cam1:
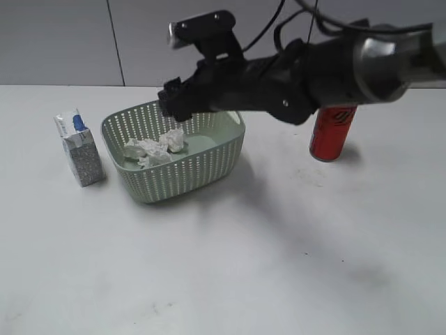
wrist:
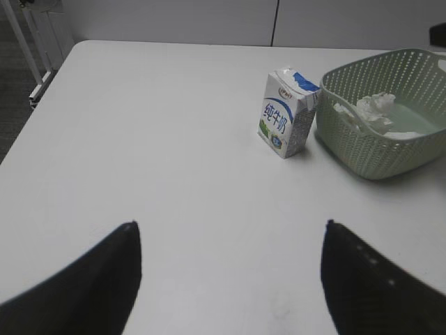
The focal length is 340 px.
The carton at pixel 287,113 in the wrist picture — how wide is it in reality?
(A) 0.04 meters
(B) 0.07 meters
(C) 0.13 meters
B
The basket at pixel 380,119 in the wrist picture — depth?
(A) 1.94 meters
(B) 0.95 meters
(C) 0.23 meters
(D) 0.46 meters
D
